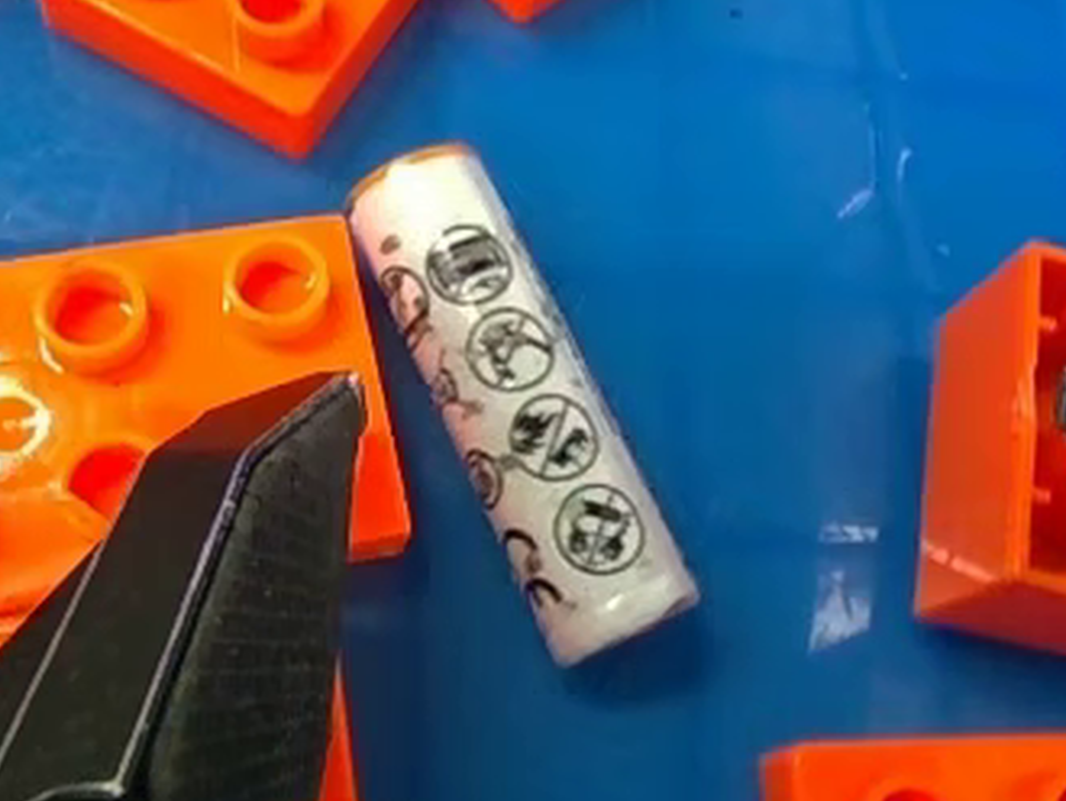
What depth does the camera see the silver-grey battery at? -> ~0.122m
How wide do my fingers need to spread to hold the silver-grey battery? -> ~0.014m
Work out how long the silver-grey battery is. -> ~0.053m
